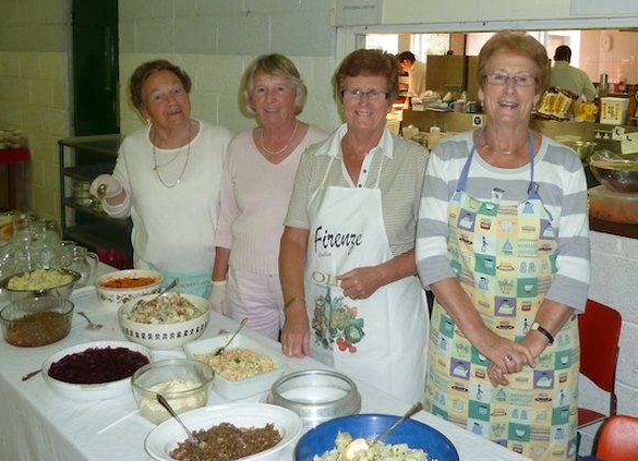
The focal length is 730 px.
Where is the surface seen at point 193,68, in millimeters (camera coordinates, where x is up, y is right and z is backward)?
(945, -730, -4228)

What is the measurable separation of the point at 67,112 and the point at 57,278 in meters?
3.81

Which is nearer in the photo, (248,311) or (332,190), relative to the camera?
(332,190)

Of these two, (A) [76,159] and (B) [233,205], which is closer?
(B) [233,205]

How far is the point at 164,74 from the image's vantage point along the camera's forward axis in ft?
8.86

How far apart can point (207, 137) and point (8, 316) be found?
1012 millimetres

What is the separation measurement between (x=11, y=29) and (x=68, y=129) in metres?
1.38

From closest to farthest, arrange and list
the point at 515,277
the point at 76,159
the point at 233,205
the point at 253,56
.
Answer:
1. the point at 515,277
2. the point at 233,205
3. the point at 253,56
4. the point at 76,159

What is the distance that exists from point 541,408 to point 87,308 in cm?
146

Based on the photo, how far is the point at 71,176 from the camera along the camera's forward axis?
16.4ft

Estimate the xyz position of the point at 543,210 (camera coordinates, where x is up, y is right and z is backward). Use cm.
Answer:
(5, 58, -186)

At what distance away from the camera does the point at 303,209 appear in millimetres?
2264

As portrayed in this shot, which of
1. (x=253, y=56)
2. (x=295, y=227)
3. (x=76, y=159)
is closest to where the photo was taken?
(x=295, y=227)

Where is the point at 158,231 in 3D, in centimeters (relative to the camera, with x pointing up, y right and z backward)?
(0, -60, -272)

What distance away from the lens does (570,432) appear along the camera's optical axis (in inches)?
78.3

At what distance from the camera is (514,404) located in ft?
6.37

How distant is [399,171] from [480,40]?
19.2 feet

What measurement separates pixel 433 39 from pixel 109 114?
3501 millimetres

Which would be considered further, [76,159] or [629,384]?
[76,159]

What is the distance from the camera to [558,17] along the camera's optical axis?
8.37 ft

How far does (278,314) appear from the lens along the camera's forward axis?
8.69 feet

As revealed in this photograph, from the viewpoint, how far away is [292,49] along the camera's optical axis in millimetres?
3580

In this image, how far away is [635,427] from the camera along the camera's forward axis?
1.51 meters
